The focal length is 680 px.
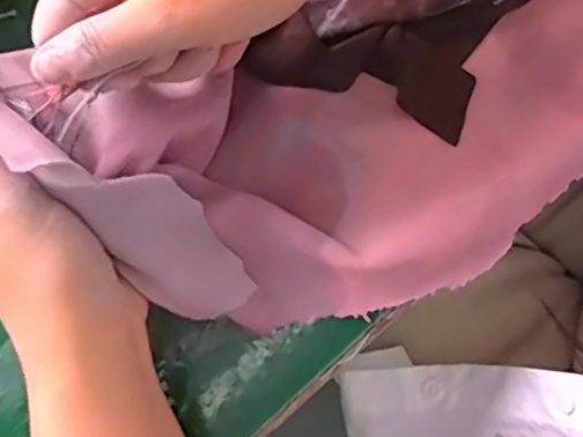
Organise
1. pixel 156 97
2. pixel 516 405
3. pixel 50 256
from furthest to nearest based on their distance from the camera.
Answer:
pixel 516 405 > pixel 156 97 > pixel 50 256

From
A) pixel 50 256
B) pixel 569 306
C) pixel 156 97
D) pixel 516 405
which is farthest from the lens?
pixel 569 306

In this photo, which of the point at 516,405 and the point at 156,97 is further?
the point at 516,405

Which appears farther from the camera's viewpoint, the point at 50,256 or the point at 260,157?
the point at 260,157

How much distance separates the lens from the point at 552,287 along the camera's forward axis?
1.542 ft

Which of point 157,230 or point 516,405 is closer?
point 157,230

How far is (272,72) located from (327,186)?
60mm

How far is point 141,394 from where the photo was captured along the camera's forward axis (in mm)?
280

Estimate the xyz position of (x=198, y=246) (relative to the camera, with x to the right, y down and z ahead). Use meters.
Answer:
(-0.037, 0.011, 0.279)

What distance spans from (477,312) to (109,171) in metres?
0.29

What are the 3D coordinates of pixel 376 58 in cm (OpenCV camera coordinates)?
(4.0, -7.5, 31.0)

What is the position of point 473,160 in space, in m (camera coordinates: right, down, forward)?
(0.084, -0.027, 0.307)

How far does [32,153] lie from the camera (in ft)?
0.75

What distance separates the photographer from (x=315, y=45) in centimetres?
31.3

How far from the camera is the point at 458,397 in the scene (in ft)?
1.31

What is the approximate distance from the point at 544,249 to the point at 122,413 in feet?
1.17

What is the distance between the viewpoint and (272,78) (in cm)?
31.7

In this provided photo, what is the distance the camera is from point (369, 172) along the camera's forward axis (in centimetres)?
31.4

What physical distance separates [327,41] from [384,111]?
0.04m

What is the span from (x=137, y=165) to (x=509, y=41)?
179 millimetres

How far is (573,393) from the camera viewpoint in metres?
0.34

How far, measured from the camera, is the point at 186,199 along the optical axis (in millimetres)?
272

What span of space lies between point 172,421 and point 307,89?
6.10 inches
